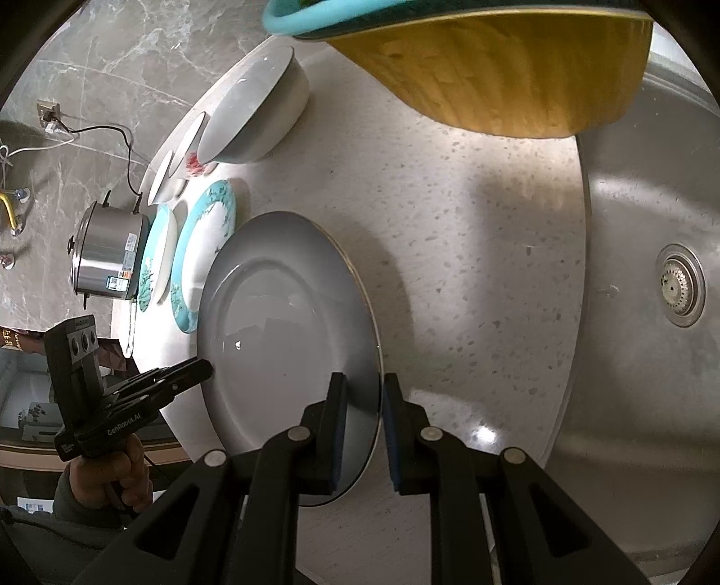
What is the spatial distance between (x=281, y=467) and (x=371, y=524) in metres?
0.119

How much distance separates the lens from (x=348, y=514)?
0.477 ft

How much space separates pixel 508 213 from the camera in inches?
4.59

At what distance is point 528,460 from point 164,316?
19.33 inches

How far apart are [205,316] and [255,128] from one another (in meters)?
0.175

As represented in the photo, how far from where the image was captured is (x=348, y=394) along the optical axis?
0.134m

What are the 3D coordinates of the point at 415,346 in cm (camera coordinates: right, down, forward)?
(2.7, 1.8, 13.8)

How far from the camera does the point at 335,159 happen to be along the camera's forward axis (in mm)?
185

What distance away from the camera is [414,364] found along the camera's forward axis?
137 mm

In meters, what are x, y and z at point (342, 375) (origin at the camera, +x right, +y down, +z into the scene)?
(-0.009, 0.030, 0.123)

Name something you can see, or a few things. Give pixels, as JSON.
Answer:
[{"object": "steel sink", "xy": [648, 279]}, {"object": "steel pot", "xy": [107, 256]}]

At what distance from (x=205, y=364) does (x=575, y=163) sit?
306 mm

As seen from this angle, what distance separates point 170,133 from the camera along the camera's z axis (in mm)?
445

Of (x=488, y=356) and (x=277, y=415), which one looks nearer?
(x=488, y=356)

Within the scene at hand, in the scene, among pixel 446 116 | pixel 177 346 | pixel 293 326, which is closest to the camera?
pixel 446 116

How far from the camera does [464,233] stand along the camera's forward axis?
12.9 cm

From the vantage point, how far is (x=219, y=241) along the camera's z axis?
263 millimetres

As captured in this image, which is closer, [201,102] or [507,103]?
[507,103]
